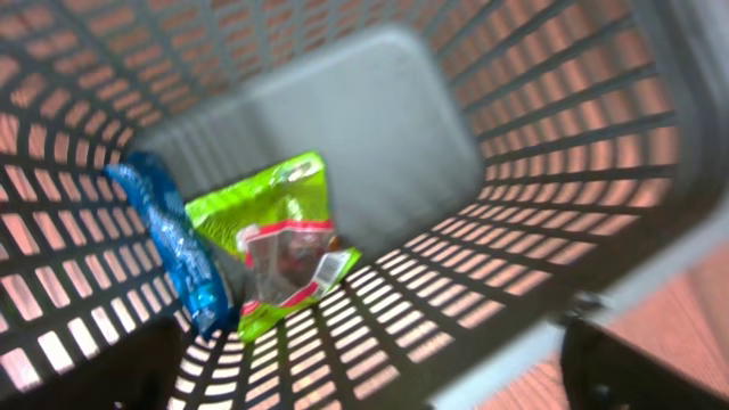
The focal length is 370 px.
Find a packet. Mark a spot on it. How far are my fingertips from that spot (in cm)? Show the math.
Where the fingertips would meet: at (362, 337), depth ≈ 9.5 cm
Packet: at (264, 218), depth ≈ 36.3 cm
Ahead = object depth - fingertip depth = 36.3 - 9.5 = 26.8 cm
Right of the fingertips ≈ -9.8 cm
Down from the fingertips ≈ -2.2 cm
Distance = sqrt(ahead^2 + right^2 + down^2) = sqrt(26.8^2 + (-9.8)^2 + (-2.2)^2) = 28.6 cm
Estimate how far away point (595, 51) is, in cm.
26.9
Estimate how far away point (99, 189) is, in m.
0.311
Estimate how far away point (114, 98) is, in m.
0.294
